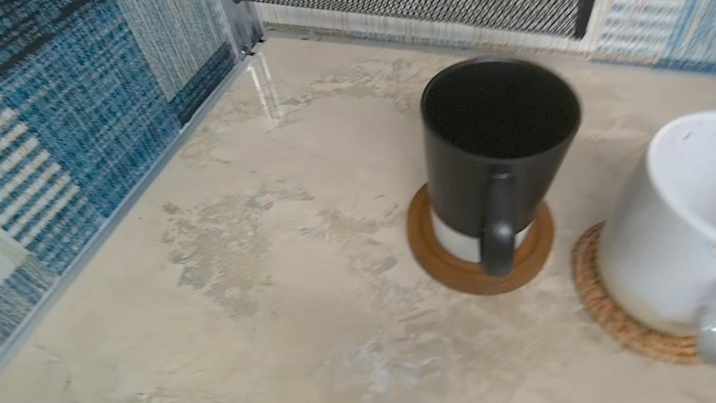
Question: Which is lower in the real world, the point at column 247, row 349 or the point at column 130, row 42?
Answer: point at column 247, row 349

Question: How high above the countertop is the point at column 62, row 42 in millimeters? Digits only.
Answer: 95

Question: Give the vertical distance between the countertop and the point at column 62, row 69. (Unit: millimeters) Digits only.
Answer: 80

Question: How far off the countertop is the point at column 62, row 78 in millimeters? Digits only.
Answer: 74

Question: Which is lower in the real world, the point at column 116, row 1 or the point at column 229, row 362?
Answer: point at column 229, row 362

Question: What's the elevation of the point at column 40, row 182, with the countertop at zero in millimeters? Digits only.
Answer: 26

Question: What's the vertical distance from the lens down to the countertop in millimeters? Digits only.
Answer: 255

